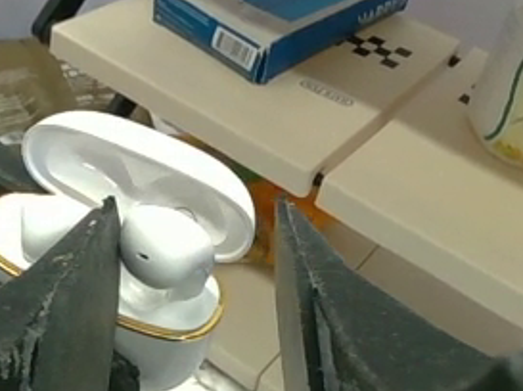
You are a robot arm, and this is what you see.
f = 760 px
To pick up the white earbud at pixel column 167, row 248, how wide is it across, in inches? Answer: 0.8
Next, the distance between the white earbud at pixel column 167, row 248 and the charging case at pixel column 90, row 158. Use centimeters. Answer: 2.8
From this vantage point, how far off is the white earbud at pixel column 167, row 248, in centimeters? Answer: 14.6
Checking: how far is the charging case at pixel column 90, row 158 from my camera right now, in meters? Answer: 0.160
